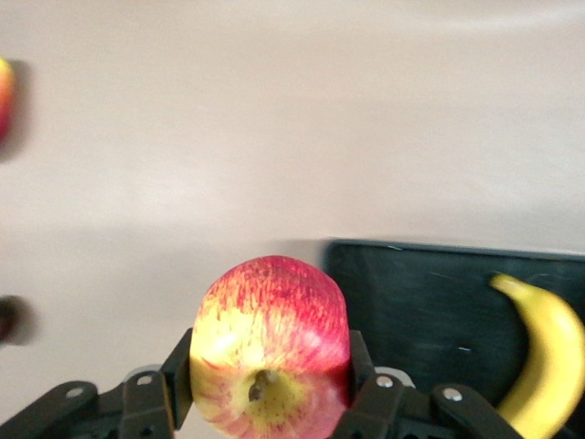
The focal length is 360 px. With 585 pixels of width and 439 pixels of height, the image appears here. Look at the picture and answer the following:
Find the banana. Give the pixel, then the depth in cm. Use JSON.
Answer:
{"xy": [544, 357], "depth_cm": 32.9}

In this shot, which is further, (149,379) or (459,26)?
(459,26)

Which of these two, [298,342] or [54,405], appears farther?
[298,342]

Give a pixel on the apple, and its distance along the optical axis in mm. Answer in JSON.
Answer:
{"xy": [271, 343], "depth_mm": 125}

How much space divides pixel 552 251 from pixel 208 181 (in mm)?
368

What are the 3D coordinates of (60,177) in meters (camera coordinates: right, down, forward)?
(-0.271, -0.053, 0.405)

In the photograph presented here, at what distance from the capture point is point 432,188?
1.209 feet

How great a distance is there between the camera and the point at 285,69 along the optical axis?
378mm

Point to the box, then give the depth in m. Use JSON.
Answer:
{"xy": [411, 302], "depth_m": 0.373}

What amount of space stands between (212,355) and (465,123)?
348mm

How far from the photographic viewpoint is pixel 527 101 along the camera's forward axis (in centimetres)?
35.7

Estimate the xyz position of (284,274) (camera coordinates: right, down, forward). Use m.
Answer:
(-0.004, 0.021, 0.145)

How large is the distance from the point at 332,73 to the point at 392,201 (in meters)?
0.150

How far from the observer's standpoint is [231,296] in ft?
0.445

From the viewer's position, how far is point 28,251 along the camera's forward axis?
41.4cm

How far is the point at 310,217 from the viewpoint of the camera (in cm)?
38.2

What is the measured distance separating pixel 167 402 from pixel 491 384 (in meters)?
0.381

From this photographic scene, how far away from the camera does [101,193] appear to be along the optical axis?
40.2 cm

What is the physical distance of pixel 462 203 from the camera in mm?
366

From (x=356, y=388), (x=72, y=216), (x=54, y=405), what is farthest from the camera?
(x=72, y=216)
